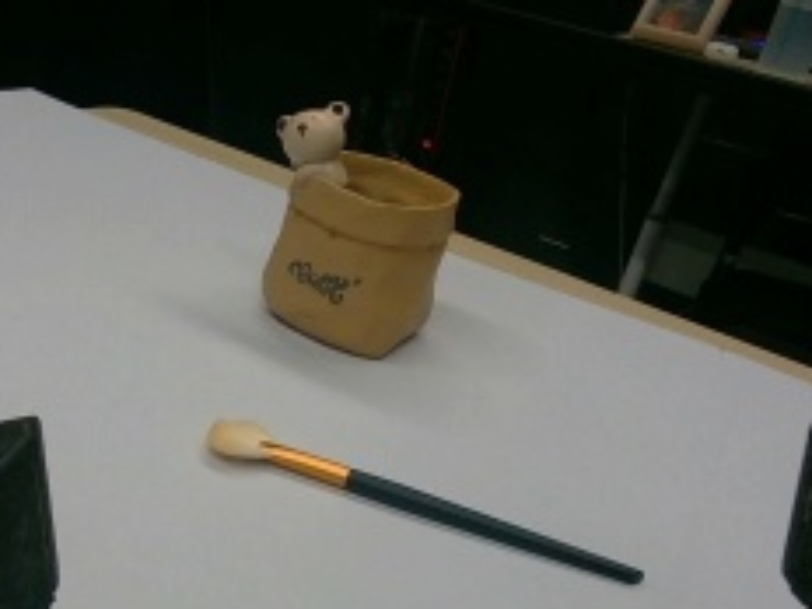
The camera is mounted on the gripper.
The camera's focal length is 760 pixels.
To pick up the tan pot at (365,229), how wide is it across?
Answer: 0.071 metres
